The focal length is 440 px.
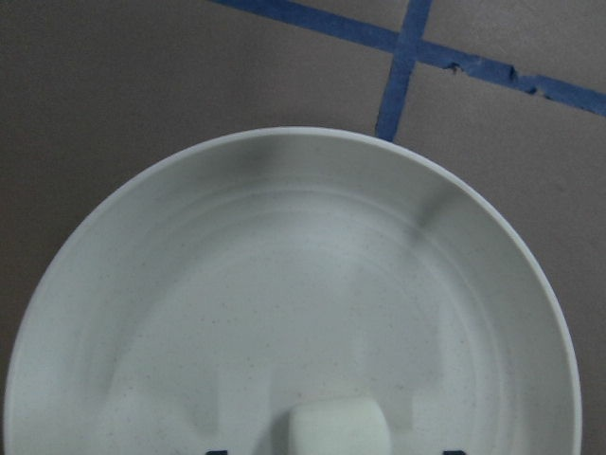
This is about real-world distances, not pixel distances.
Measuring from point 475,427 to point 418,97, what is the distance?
139 millimetres

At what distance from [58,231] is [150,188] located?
0.053 metres

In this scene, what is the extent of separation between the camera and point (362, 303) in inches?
7.09

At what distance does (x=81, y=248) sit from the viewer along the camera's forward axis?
0.524ft

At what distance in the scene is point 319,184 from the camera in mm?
176

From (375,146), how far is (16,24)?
0.162 m

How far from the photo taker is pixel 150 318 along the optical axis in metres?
0.175

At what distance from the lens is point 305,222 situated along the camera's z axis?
7.11 inches

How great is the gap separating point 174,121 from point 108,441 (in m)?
0.130

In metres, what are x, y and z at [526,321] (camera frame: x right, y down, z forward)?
(0.084, 0.035, 0.166)

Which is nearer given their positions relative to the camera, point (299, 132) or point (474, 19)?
point (299, 132)

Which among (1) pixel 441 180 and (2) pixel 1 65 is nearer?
(1) pixel 441 180

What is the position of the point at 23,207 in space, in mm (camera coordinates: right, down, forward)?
(-116, -10, 182)

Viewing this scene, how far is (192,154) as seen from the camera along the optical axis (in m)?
0.159

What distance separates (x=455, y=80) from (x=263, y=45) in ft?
0.280

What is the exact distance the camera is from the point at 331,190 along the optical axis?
0.582 feet

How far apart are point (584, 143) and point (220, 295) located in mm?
170

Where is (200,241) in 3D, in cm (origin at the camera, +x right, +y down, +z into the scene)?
(-4.1, 0.4, 17.7)

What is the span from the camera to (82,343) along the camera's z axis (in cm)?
16.5

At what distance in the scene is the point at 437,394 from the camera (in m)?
0.178
